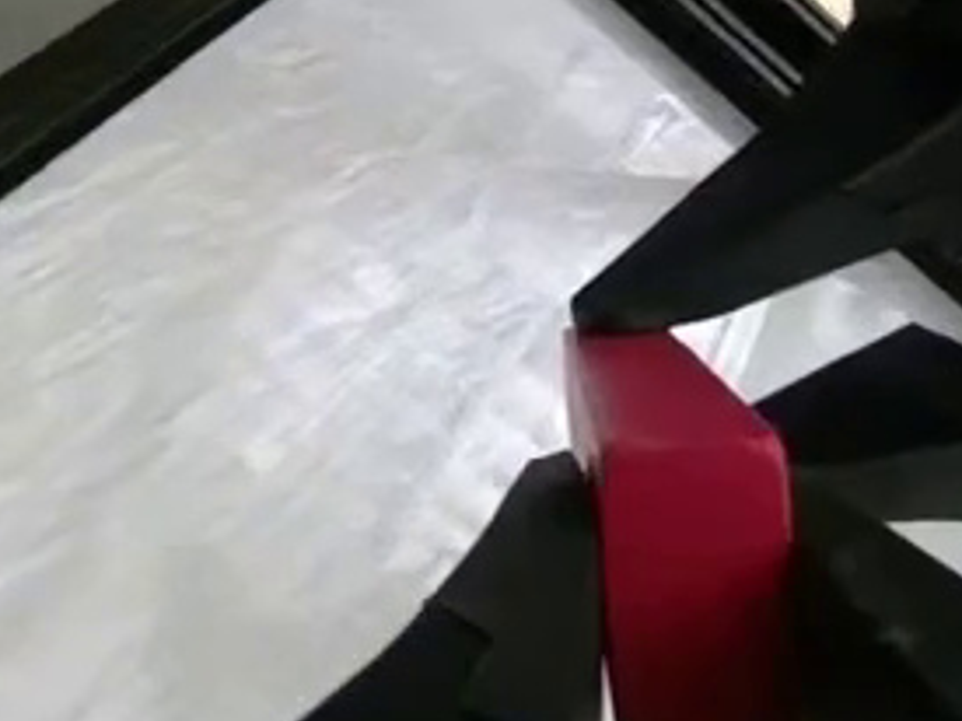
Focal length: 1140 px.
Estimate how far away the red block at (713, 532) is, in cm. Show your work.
True size ≈ 1.5 cm
Edge pixels: (603, 550), (790, 521)
Size in the image = √((790 - 603)² + (550 - 521)²) = 189 px
Distance from the camera = focal length · true size / size in the image = 1140 · 1.5 / 189 = 9.0 cm
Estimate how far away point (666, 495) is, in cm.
8.7
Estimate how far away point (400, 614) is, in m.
0.289
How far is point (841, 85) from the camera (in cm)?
15.6
